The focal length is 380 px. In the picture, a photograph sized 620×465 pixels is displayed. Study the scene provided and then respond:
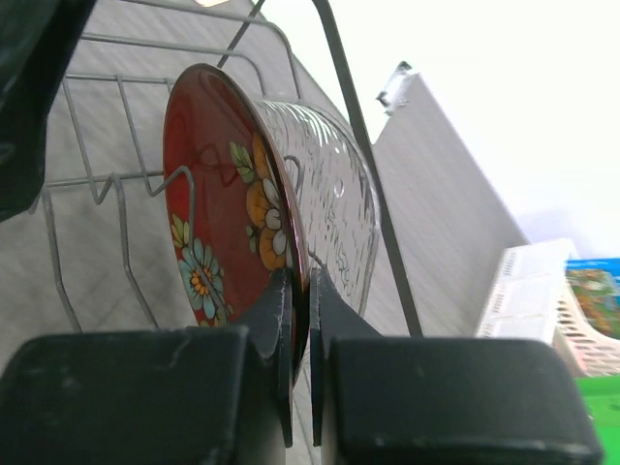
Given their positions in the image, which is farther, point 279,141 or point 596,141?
point 596,141

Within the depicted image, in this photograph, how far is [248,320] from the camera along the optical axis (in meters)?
0.091

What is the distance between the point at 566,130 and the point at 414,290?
1.102ft

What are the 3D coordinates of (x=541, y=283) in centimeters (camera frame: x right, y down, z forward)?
(30.8, 6.9, 50.4)

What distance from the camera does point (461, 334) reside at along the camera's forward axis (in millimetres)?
477

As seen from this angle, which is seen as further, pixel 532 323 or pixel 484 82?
pixel 484 82

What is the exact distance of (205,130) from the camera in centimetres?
16.8

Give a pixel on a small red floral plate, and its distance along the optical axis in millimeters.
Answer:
(219, 213), 177 millimeters

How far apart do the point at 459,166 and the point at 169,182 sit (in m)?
0.496

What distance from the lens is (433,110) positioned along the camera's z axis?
0.573 m

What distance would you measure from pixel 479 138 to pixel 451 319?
0.296 meters

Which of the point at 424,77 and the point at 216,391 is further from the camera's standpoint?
the point at 424,77

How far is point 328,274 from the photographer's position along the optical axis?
134 millimetres

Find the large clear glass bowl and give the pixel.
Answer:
(333, 194)

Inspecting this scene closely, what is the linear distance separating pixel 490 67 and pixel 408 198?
8.93 inches

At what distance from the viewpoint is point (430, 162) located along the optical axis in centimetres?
52.8

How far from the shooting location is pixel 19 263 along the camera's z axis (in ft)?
0.658

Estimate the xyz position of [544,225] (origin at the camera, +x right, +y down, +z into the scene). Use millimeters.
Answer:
(403, -12, 650)

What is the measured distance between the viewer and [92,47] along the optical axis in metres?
0.252
